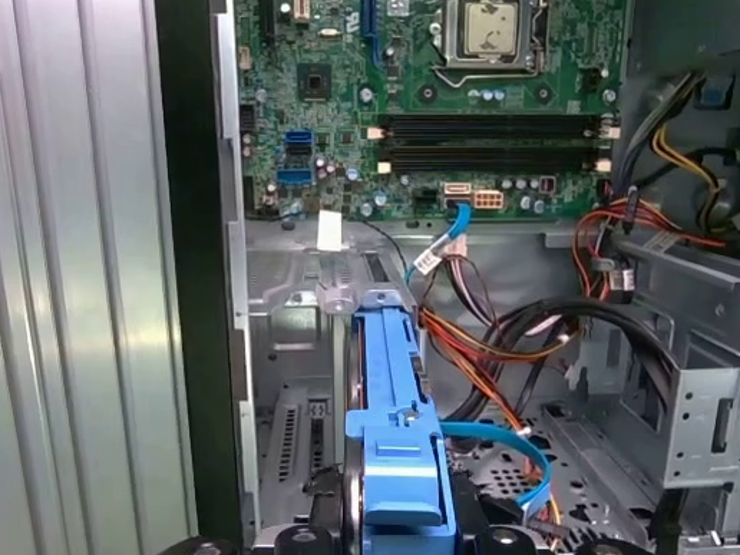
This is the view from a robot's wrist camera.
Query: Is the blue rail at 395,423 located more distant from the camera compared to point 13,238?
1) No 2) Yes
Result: 1
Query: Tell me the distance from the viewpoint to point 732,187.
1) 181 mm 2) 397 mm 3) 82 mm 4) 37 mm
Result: 2
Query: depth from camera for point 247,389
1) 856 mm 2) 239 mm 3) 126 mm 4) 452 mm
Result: 2
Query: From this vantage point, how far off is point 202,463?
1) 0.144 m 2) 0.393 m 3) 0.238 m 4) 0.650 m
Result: 3
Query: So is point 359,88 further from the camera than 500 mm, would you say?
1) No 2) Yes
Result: 1
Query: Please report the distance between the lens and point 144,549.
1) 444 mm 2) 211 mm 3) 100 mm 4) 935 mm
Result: 1
